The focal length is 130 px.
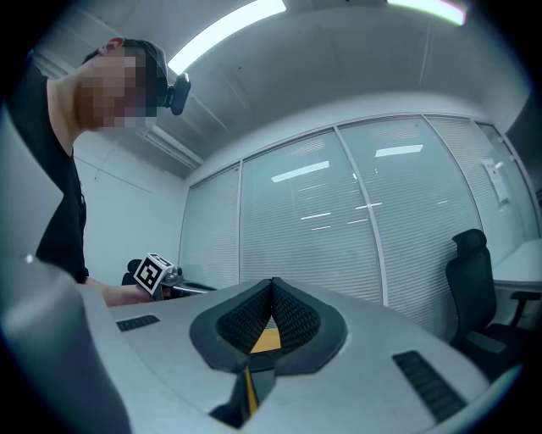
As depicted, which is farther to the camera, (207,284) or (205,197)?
(205,197)

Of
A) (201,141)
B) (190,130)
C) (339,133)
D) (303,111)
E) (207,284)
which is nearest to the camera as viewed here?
(339,133)

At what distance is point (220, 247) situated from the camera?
121.0cm

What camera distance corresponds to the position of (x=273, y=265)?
948 millimetres

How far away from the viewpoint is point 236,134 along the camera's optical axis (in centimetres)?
167.3

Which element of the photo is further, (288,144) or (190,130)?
(190,130)

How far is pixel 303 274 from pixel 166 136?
2.274m

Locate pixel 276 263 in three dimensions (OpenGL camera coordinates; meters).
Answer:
(0.034, -0.359, -0.944)

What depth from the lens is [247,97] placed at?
155.3 centimetres

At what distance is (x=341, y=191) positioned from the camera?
34.66 inches

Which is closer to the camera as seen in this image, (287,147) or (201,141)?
(287,147)

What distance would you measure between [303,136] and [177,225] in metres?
2.051

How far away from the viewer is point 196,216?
1524mm

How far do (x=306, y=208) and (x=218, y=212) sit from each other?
0.943 m

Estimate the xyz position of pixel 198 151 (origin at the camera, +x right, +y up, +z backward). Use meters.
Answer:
(-1.373, 1.215, -2.054)

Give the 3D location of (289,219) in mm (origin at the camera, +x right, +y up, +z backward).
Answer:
(136, -23, -1002)

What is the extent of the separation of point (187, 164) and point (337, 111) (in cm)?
222.1

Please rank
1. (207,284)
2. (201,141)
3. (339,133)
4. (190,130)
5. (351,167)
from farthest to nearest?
(201,141) → (190,130) → (207,284) → (339,133) → (351,167)

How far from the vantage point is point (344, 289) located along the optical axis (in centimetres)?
70.0

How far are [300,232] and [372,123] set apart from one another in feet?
4.222

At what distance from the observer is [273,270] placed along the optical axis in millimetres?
936

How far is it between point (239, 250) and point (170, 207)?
1438mm

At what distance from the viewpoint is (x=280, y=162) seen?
3.937 ft
